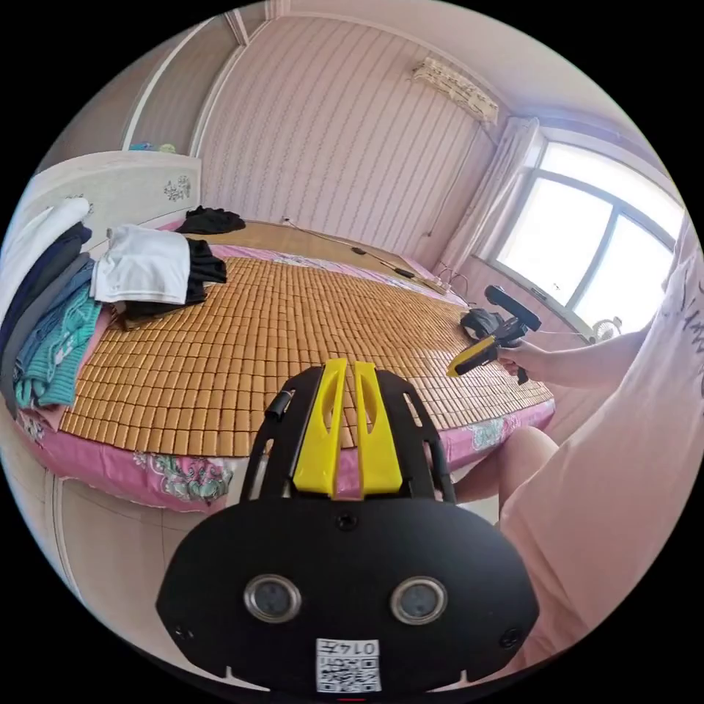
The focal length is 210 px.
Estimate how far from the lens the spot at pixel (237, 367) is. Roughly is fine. 37 cm.
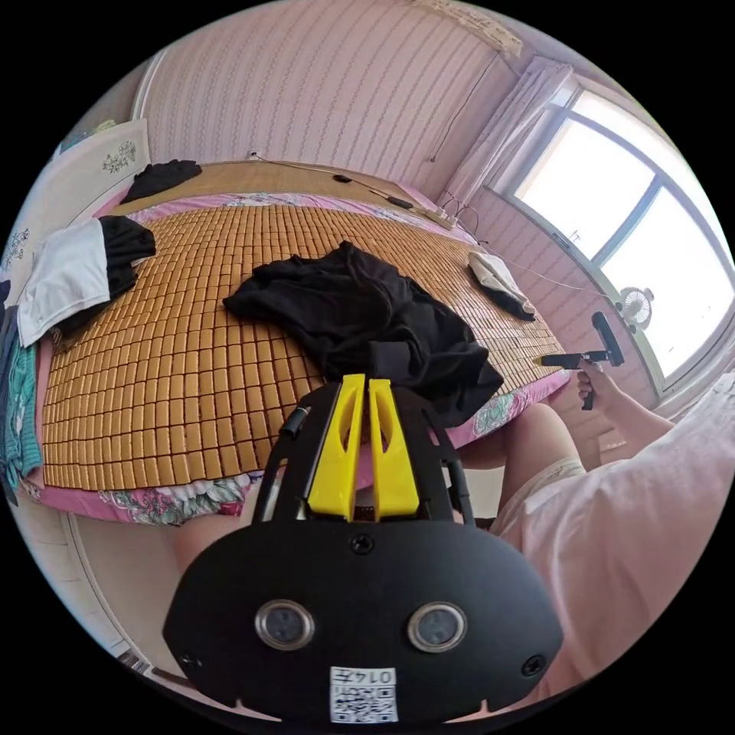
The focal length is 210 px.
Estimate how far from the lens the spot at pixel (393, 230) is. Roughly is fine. 77 cm.
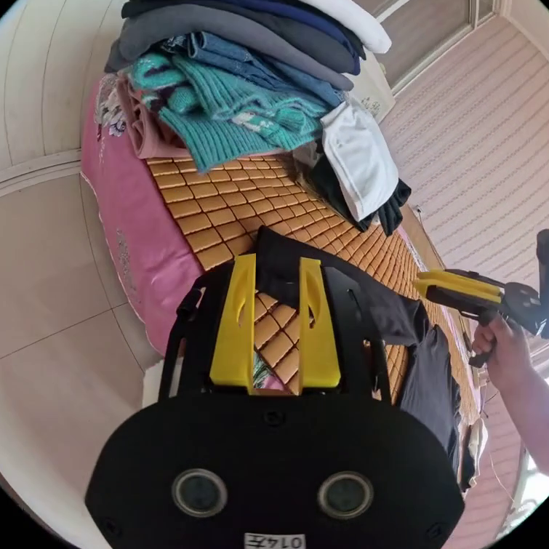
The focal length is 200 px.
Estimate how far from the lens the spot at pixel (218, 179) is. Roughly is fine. 29 cm.
